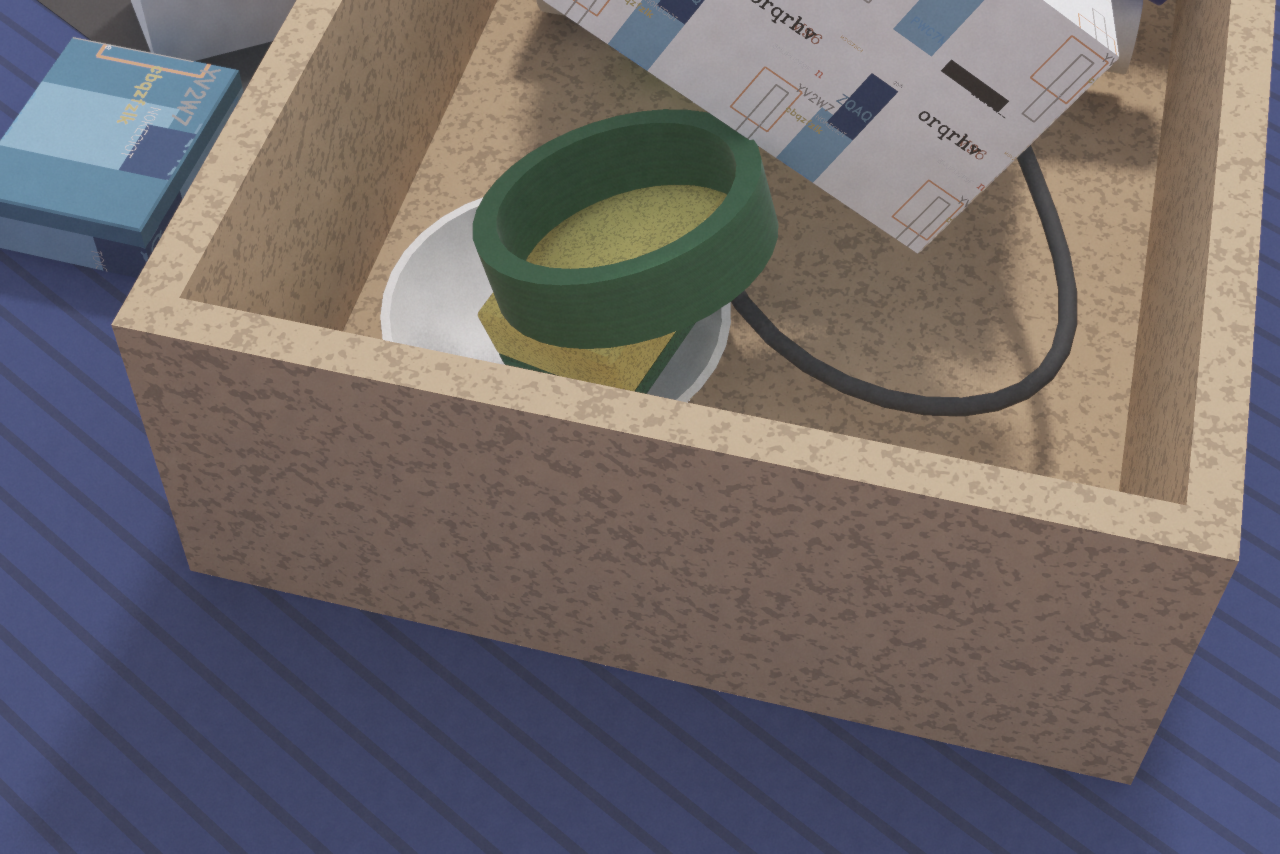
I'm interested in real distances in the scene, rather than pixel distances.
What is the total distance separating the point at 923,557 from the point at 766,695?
96 millimetres

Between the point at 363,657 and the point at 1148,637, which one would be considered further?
the point at 363,657

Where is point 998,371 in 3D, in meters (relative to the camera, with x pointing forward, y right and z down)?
(0.646, 0.125, -0.019)

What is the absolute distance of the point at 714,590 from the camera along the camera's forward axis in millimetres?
527

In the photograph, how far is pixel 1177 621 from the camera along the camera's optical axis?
48.3 centimetres

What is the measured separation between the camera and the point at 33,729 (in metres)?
0.559

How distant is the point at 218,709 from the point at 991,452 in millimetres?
266

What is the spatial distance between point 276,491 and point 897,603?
0.184 metres

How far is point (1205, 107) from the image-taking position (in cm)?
59.8

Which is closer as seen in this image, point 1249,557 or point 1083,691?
point 1083,691

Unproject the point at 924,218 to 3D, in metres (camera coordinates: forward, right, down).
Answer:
(0.578, 0.089, -0.065)

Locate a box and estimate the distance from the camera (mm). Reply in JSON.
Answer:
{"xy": [108, 153], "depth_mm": 672}

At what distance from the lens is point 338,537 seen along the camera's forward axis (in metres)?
0.556

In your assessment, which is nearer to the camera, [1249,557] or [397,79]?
[1249,557]

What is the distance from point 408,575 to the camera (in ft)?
1.846

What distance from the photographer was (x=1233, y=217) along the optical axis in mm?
530

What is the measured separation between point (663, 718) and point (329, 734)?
101mm

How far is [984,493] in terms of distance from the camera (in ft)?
1.539
